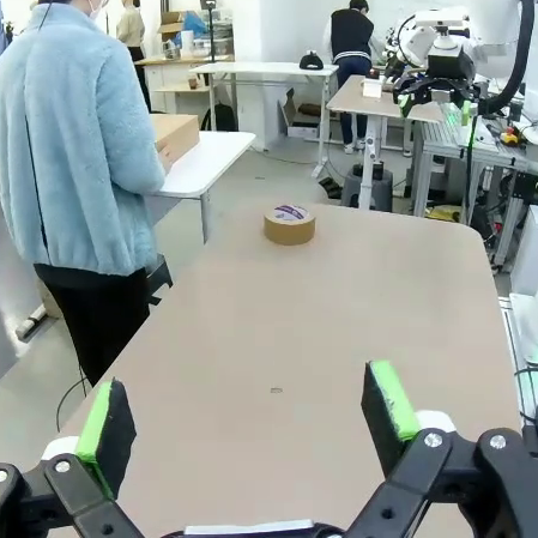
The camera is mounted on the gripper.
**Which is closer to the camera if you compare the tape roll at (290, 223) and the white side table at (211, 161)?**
the tape roll

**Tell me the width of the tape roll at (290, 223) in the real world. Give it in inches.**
4.2in

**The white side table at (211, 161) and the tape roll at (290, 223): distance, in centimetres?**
59.0cm

